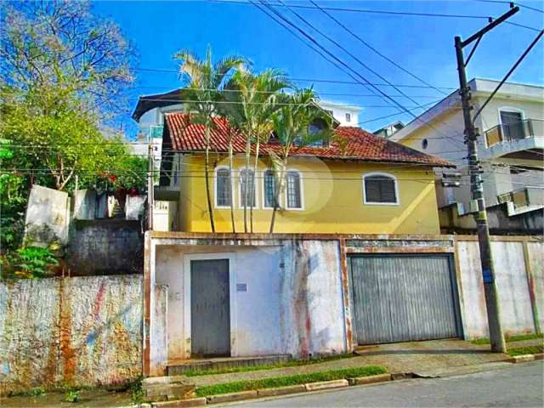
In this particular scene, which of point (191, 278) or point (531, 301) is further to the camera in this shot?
point (531, 301)

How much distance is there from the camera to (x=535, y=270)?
13930 millimetres

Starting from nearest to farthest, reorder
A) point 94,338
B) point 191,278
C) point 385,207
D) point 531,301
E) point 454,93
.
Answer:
point 94,338
point 191,278
point 531,301
point 385,207
point 454,93

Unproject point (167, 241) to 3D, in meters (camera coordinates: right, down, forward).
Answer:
(-2.58, 0.94, 10.47)

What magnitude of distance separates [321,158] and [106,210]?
8823mm

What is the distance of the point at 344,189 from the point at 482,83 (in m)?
8.77

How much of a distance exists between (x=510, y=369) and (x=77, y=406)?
29.9 ft

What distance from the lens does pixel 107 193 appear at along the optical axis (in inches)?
679

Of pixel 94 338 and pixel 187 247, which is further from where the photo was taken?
pixel 187 247

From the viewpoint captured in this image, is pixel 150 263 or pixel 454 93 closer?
pixel 150 263

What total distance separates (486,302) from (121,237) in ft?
33.5

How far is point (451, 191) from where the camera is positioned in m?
20.2

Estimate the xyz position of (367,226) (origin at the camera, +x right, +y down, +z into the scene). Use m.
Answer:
(3.59, 0.84, 15.84)

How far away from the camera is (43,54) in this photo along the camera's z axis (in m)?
16.2

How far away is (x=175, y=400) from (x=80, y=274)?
215 inches

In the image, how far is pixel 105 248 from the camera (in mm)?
12062

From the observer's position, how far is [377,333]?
11.6 metres

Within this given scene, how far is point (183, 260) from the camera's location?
11.2 meters

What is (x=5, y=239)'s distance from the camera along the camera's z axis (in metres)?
11.0

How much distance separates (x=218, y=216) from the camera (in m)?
14.4

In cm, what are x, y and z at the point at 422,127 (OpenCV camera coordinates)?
(794, -405, 2220)

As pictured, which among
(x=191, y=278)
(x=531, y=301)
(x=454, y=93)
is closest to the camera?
(x=191, y=278)

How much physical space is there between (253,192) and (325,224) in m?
2.98
